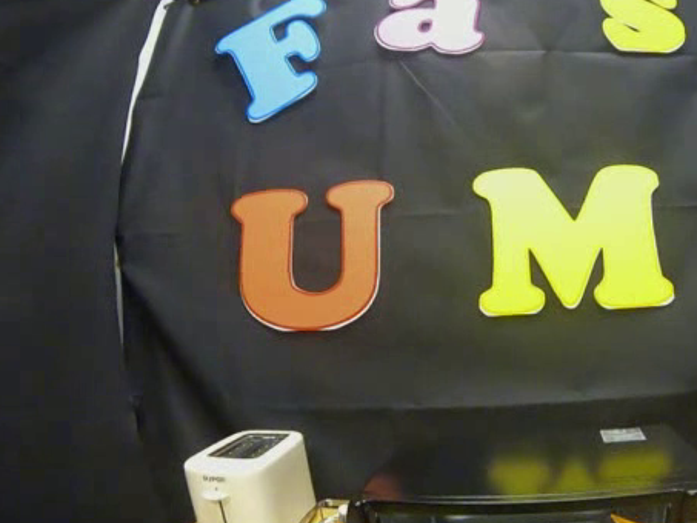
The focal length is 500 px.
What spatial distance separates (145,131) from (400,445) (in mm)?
877

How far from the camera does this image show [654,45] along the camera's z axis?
73.9 centimetres

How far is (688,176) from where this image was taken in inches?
26.78

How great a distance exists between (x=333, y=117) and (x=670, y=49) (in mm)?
669

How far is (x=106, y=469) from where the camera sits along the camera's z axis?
0.811 meters

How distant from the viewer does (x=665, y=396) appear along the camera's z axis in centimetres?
62.5

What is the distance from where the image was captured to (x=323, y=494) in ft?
2.551

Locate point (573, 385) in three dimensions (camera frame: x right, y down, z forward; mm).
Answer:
(344, 217, 681)

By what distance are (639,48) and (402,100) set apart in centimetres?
47.4

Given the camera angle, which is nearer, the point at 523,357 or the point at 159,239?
the point at 523,357

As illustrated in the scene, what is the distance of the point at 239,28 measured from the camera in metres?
0.981

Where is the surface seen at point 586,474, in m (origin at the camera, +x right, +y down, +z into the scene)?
(0.190, 0.200, 0.335)

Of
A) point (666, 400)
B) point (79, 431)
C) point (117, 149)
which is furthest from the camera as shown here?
point (117, 149)

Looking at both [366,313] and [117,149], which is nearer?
[366,313]

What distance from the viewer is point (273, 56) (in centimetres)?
95.0

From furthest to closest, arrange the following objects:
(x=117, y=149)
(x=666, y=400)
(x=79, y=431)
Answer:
(x=117, y=149) → (x=79, y=431) → (x=666, y=400)

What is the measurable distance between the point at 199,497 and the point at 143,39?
42.82 inches

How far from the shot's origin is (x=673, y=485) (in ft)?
0.891

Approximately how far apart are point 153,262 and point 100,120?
37.7cm

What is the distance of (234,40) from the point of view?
97.7 cm

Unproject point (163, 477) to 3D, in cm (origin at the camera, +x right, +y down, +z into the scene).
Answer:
(-41.5, 47.8, 88.7)

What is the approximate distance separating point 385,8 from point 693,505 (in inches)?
41.90

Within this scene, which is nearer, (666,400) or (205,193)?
(666,400)
